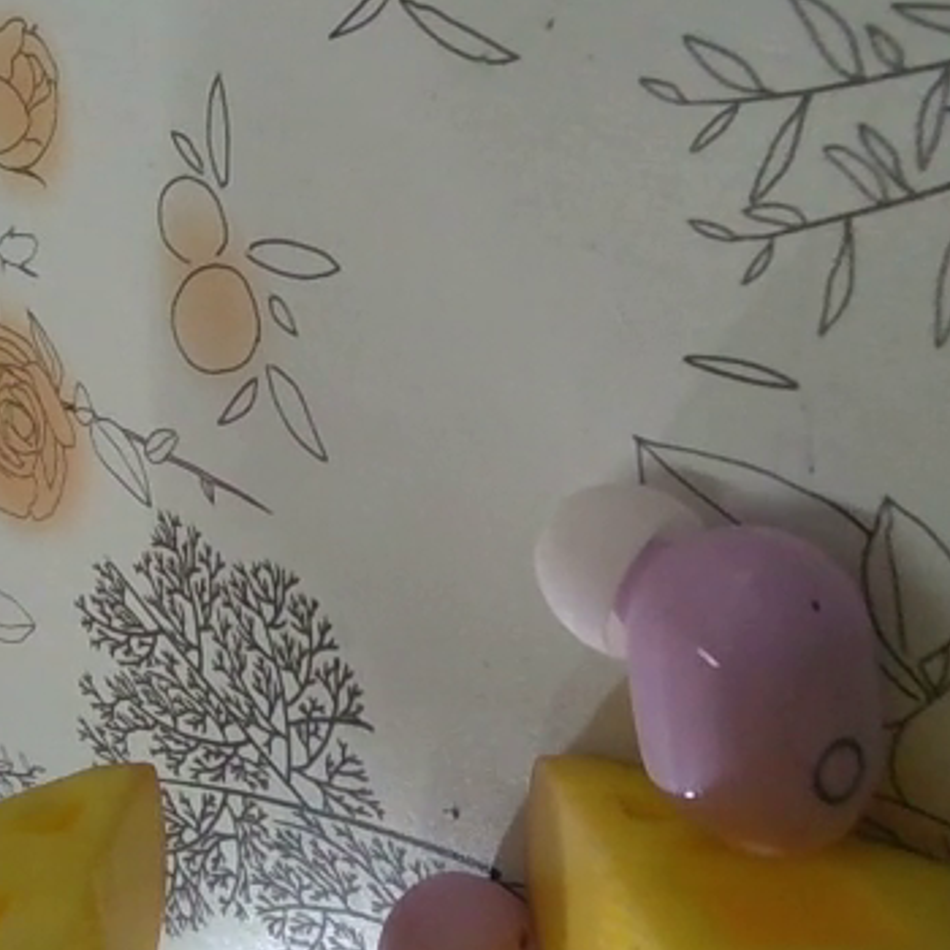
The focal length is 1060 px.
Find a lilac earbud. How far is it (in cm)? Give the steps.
Pixel: (742, 631)
Endpoints: (641, 490), (842, 835)
Apparent size = √((842 - 641)² + (835 - 490)²) = 399 px
Real size ≈ 2.7 cm
Depth = focal length · real size / apparent size = 1060 · 2.7 / 399 = 7.2 cm
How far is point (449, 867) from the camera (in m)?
0.103
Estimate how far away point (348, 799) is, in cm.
11.0
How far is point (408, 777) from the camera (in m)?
0.104
